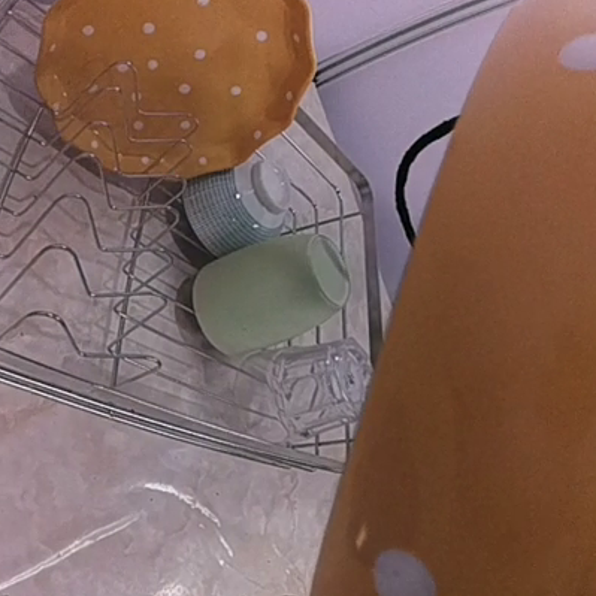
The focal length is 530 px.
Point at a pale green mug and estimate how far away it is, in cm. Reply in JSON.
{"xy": [280, 287], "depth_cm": 36.3}
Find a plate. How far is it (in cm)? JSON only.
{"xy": [166, 84], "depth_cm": 32.5}
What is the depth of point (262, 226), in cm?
42.2
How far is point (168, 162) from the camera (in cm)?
37.1
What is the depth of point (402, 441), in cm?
6.1
